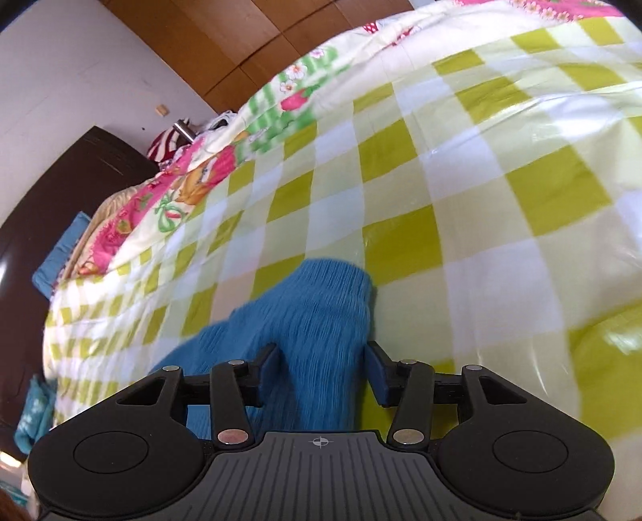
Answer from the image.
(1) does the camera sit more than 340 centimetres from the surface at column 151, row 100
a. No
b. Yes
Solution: a.
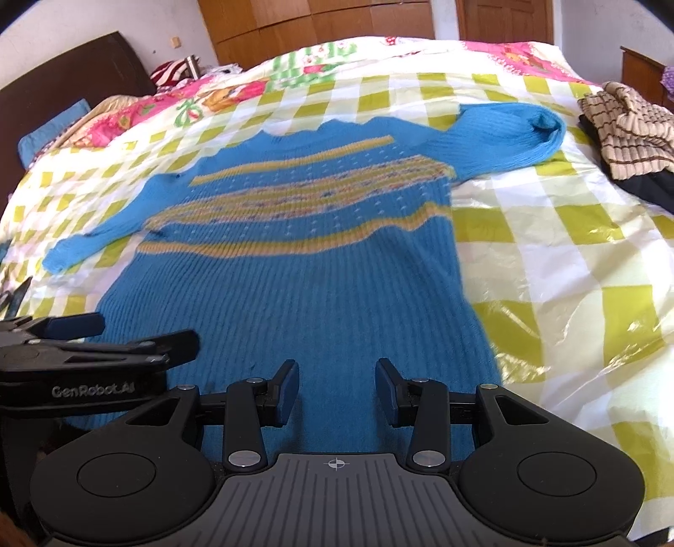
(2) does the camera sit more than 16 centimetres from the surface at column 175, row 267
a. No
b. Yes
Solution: b.
